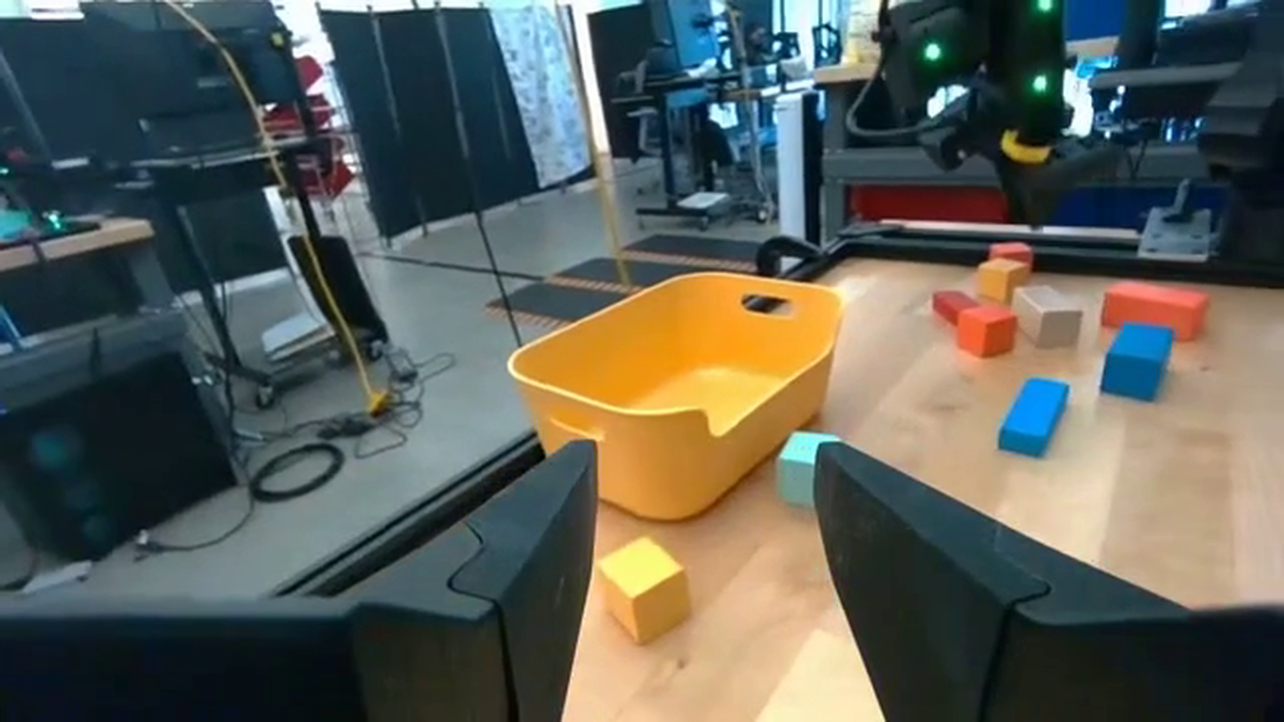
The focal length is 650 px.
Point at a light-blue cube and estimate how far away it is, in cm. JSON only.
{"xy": [795, 462], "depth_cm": 35.5}
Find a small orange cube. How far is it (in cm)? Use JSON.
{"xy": [1014, 251], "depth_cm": 62.8}
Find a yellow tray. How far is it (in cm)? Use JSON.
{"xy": [685, 380], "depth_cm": 51.2}
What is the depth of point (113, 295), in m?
2.179
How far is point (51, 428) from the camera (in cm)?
181.0
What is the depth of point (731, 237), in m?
4.066
